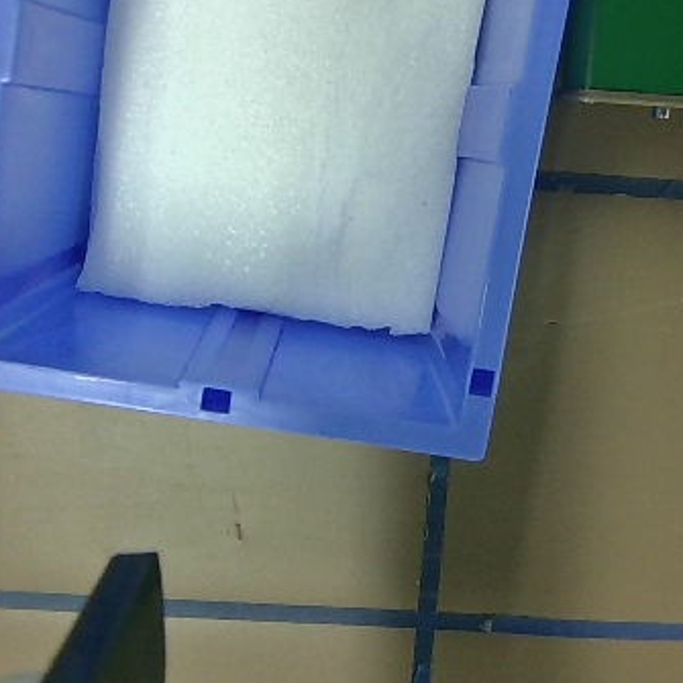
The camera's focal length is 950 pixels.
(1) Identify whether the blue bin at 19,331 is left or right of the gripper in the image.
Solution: left
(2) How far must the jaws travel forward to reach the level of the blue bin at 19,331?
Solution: 8.3 inches
